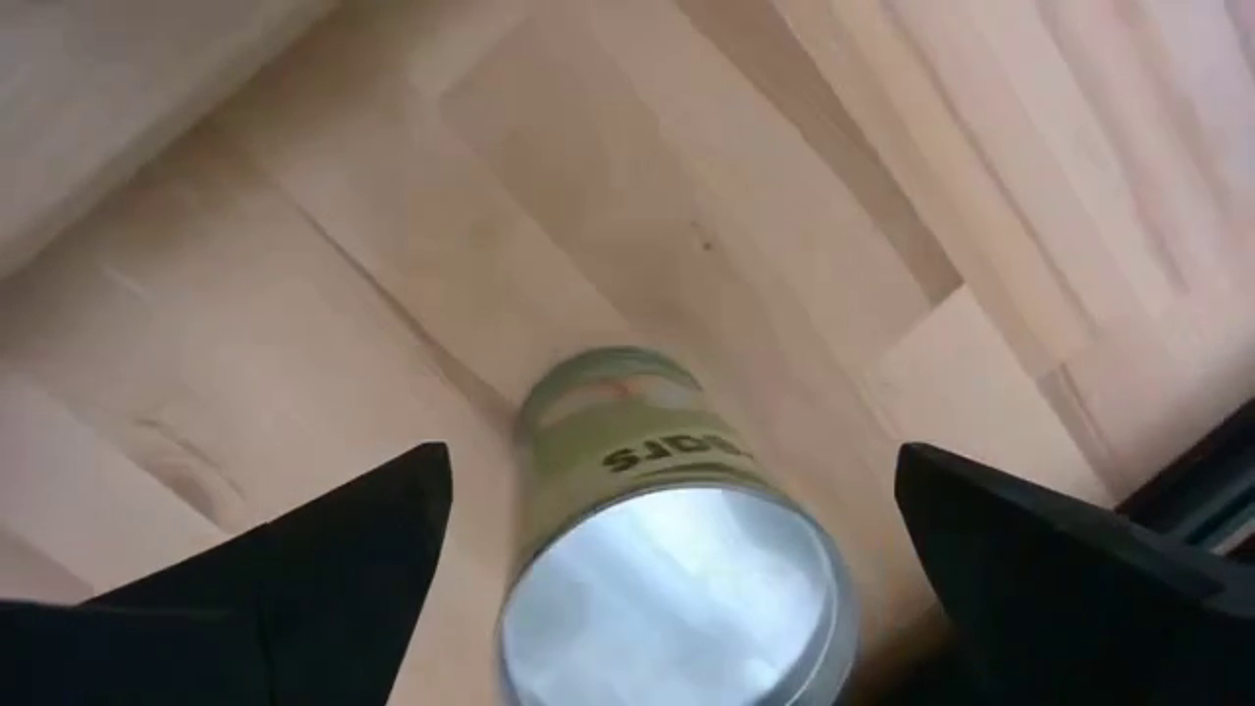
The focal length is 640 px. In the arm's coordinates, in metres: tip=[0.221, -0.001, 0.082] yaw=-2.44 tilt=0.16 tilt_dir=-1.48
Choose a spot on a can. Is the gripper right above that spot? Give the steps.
Can: at (681, 605)
Going straight down, the gripper lands at: (647, 385)
Error right in the picture: about 0.002 m
Error up in the picture: about -0.032 m
Picture right, in the arm's axes = (cos(yaw), sin(yaw)) = (cos(-2.44), sin(-2.44)) = (-0.764, -0.645)
Picture up, in the arm's axes = (-sin(yaw), cos(yaw)) = (0.645, -0.764)
Move = error right * picture right + error up * picture up = 0.002 * (-0.764, -0.645) + (-0.032) * (0.645, -0.764) = (-0.022, 0.023) m
Target = tip + move = (0.221, -0.001) + (-0.022, 0.023) = (0.199, 0.022) m
Length of the move = sqrt((-0.022)^2 + 0.023^2) = 0.032 m
Lined up (within 0.02 m)? 0.032 >= 0.02, so no
